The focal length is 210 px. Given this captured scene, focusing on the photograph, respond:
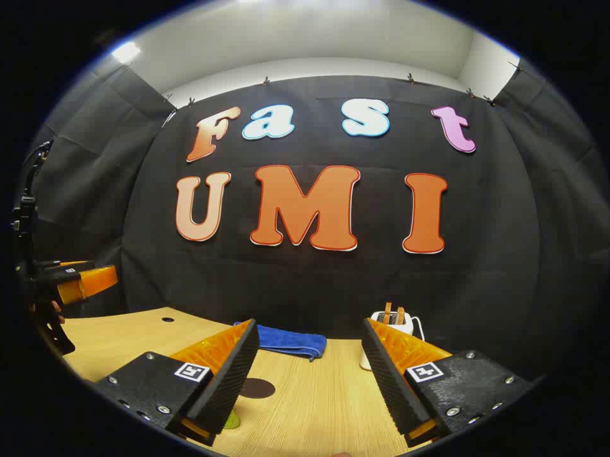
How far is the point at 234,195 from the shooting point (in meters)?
0.680

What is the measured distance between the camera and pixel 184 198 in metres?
0.711

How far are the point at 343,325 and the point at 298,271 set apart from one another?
0.239 metres

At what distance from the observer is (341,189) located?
1.953ft

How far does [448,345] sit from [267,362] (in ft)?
1.984

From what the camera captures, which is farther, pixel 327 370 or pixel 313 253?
pixel 313 253

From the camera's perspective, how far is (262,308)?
610mm

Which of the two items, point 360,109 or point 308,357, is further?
point 360,109

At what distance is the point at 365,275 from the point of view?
55.4cm

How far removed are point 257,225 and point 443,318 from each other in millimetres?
704

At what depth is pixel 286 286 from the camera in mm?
601

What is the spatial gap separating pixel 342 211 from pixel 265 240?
0.844 ft

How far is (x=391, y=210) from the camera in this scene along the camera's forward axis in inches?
21.95

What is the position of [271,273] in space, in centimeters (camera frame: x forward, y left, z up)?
(61.5, 10.5, -16.1)

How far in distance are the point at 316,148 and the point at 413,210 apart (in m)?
0.389

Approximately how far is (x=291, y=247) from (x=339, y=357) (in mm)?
401

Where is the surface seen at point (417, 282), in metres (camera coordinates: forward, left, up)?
(0.516, -0.330, -0.178)

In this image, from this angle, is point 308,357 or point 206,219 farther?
point 206,219

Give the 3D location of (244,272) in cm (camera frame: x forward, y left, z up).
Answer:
(63.7, 20.1, -16.4)

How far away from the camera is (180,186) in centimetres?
72.3

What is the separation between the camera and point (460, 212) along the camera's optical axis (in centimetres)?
50.4
